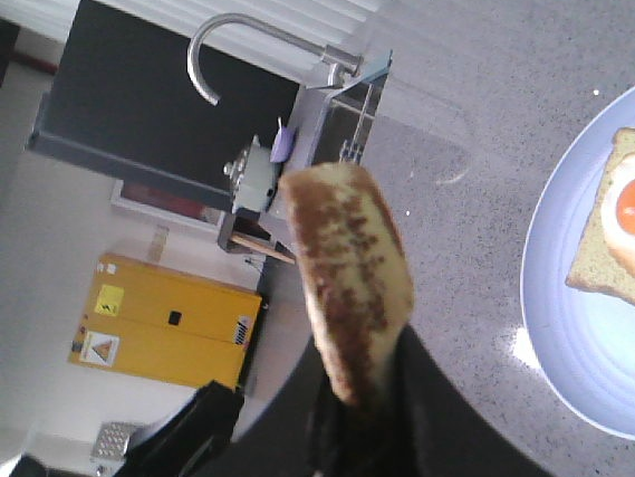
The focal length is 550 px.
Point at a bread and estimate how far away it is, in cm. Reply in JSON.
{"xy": [358, 288], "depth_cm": 9.6}
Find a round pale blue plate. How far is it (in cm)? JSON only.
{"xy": [633, 372], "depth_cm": 33.5}
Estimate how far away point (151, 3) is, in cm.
182.6
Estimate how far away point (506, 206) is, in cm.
53.3
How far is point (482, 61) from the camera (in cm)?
68.5
